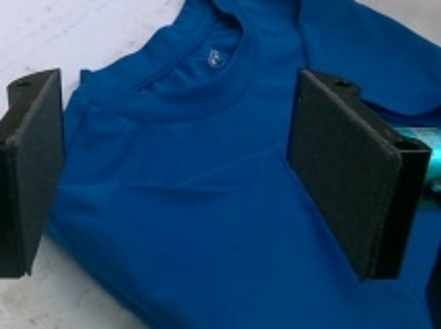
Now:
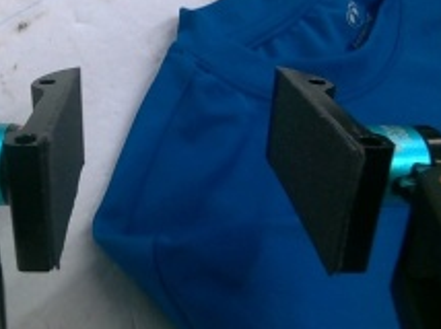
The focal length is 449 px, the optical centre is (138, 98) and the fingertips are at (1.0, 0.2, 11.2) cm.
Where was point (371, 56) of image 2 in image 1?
[228, 85]
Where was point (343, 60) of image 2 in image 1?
[201, 89]
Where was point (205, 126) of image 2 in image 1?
[97, 141]
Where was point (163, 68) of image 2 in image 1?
[67, 107]
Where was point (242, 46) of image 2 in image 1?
[129, 89]
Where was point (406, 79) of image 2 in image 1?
[259, 97]
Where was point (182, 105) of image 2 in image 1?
[80, 128]
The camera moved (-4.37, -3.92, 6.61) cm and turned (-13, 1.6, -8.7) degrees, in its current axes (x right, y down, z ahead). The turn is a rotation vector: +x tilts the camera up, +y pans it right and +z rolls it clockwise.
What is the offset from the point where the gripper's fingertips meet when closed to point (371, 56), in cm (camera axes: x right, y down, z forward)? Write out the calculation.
In image 1: (228, 85)
Lens distortion: small
With the camera's turn undone = (228, 85) rotated by (13, -1.6, 8.7) degrees = (226, -5)
Disparity in x = 226 - 371 = -145 px
Pixels from centre = 226 - 138 = 88 px
Depth = (focal length * move right - pixels from centre * move ahead) / disparity = (449 * (-4.37) - 88 * 6.61) / (-145) = (-1962.13 - 581.68) / (-145) = -2543.81 / (-145) = 17.5 cm
Right of the camera = (x - centre x) * depth / focal length = (371 - 138) * 17.5 / 449 = 9.1 cm
Down from the camera = (y - centre y) * depth / focal length = (56 - 98) * 17.5 / 449 = -1.6 cm
Offset = (right, down, depth) - fingertips = (9.1, -1.6, 17.5) - (1.0, 0.2, 11.2) = (8.1, -1.8, 6.3) cm
Is that point where the fingertips would close? no
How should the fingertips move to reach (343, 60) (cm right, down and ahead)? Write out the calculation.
In image 1: (201, 89)
Lens distortion: small
With the camera's turn undone = (201, 89) rotated by (13, -1.6, 8.7) degrees = (198, -5)
Disparity in x = 198 - 343 = -145 px
Pixels from centre = 198 - 138 = 60 px
Depth = (focal length * move right - pixels from centre * move ahead) / disparity = (449 * (-4.37) - 60 * 6.61) / (-145) = (-1962.13 - 396.6) / (-145) = -2358.73 / (-145) = 16.3 cm
Right of the camera = (x - centre x) * depth / focal length = (343 - 138) * 16.3 / 449 = 7.4 cm
Down from the camera = (y - centre y) * depth / focal length = (60 - 98) * 16.3 / 449 = -1.4 cm
Offset = (right, down, depth) - fingertips = (7.4, -1.4, 16.3) - (1.0, 0.2, 11.2) = (6.4, -1.6, 5.1) cm
Is that point where the fingertips would close? no
